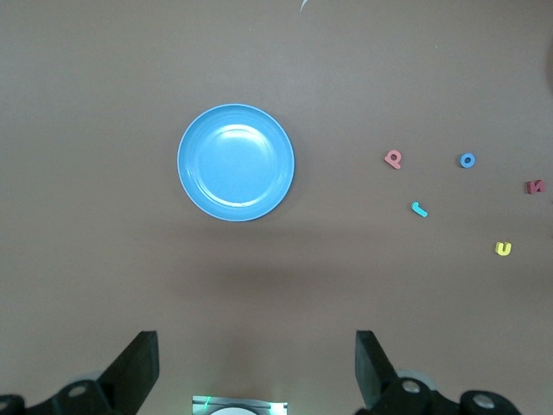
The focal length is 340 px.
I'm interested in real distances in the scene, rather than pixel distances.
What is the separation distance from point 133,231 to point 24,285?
24.6cm

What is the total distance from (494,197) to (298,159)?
0.362 meters

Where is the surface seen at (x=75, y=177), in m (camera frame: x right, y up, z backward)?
(-0.366, 0.060, -0.597)

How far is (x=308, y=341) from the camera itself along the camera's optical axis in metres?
0.657

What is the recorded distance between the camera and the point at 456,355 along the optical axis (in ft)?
2.169

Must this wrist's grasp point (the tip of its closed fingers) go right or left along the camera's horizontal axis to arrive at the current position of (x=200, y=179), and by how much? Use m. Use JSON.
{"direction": "left", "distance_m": 0.128}

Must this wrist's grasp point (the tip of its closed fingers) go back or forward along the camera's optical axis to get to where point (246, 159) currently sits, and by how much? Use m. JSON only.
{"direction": "forward", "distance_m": 0.420}

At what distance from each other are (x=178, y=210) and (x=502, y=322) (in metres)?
0.658

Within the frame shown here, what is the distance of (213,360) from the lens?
666 millimetres

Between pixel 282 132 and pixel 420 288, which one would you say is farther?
pixel 420 288

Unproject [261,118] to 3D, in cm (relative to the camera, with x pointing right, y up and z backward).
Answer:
(-3.0, 15.7, -56.2)

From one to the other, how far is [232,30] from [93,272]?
1.656 feet

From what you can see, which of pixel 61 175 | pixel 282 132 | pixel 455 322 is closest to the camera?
pixel 282 132

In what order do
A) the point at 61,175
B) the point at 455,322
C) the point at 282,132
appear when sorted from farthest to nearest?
the point at 455,322, the point at 61,175, the point at 282,132

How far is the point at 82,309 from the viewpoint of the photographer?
25.46 inches

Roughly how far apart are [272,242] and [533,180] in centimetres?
48.2

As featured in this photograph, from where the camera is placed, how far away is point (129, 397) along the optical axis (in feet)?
0.400

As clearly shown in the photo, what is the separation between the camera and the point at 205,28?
548 mm

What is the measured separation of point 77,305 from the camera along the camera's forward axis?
0.645 meters

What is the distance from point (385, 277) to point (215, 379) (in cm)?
39.7

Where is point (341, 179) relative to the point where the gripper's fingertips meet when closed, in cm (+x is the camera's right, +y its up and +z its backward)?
(12.1, 11.9, -43.1)

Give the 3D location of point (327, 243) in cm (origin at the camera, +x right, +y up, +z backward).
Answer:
(8.8, -5.9, -61.8)

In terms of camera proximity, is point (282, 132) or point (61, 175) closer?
point (282, 132)

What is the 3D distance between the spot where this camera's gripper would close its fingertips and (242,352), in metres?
0.547

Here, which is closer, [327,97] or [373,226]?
[327,97]

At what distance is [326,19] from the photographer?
54.4 cm

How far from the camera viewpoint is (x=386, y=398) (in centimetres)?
10.2
